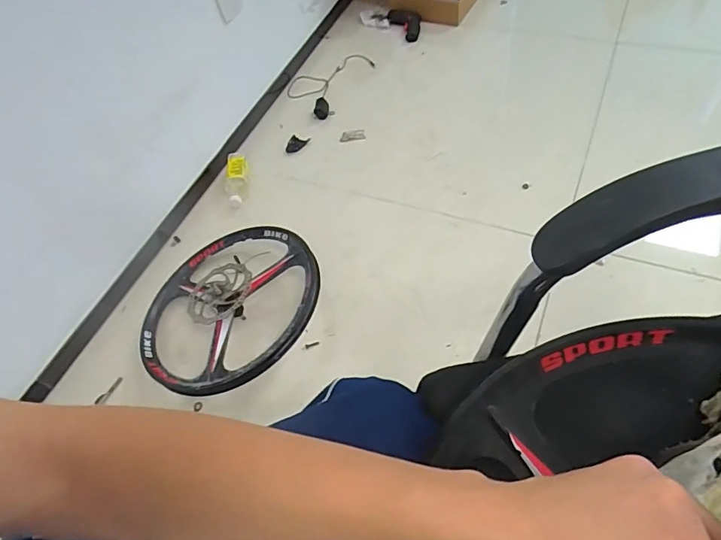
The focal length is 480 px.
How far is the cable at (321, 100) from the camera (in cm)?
157.9
